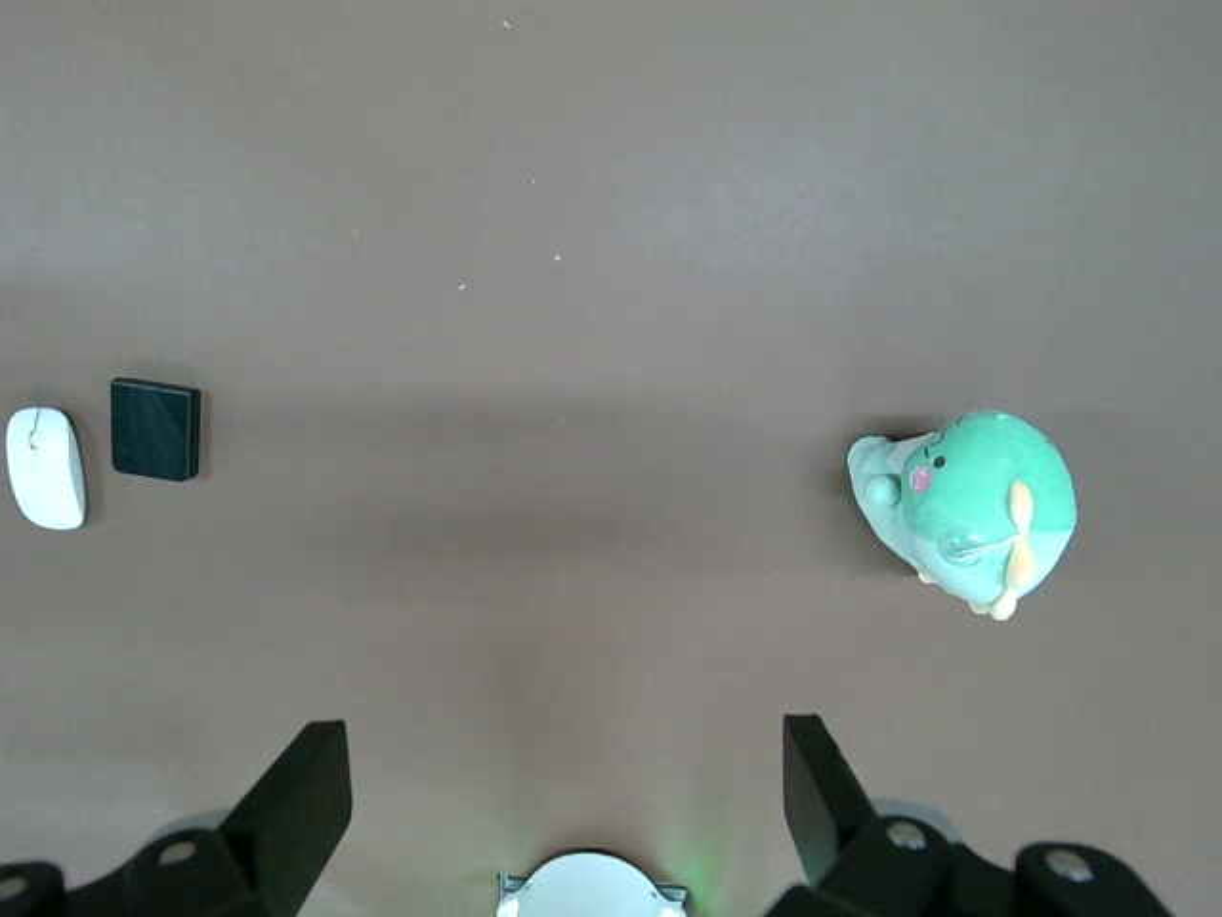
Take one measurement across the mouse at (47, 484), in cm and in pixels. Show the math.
Physical size ≈ 11.2 cm
Endpoints: (36, 408), (54, 529)
Size in the image = √((54 − 36)² + (529 − 408)²) = 122 px
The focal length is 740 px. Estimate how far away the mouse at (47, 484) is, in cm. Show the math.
Depth = focal length × physical size / size in the image = 740 × 11.2 / 122 = 67.9 cm
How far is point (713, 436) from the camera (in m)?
0.624
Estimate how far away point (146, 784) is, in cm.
74.9
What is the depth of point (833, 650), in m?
0.661
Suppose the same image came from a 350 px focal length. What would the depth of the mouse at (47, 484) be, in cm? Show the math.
Depth = focal length × physical size / size in the image = 350 × 11.2 / 122 = 32.1 cm
